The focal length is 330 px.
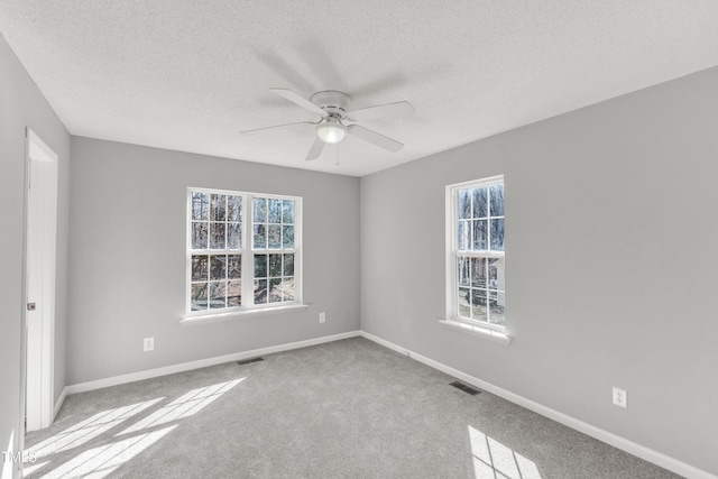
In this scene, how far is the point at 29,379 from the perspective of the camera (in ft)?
8.29

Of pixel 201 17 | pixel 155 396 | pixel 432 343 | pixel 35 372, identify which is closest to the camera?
pixel 201 17

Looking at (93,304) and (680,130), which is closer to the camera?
(680,130)

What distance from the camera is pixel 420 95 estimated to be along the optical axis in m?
2.33

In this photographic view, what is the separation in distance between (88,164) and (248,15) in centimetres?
276

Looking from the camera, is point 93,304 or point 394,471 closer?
point 394,471

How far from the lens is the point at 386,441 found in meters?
2.40

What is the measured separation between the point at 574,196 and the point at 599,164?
0.28m

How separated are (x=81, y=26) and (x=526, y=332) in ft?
11.7

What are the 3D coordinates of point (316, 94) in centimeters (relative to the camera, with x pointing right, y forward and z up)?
(-28, 221, 96)

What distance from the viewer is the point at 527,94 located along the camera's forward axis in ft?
7.67

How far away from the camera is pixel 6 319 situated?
176cm

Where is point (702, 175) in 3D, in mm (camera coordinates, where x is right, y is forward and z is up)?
(2053, 1998, 382)

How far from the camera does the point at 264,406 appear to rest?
2.90m

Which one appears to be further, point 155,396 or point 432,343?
point 432,343

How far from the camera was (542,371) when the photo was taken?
2.78m

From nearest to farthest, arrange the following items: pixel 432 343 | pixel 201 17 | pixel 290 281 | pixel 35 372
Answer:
pixel 201 17 < pixel 35 372 < pixel 432 343 < pixel 290 281

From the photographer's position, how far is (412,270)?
417 cm

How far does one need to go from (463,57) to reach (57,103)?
2.89 m

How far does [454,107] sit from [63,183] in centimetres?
337

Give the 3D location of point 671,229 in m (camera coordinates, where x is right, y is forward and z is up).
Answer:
(1.97, 2.11, 0.06)

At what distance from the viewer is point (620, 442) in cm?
229

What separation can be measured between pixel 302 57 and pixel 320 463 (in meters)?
2.47
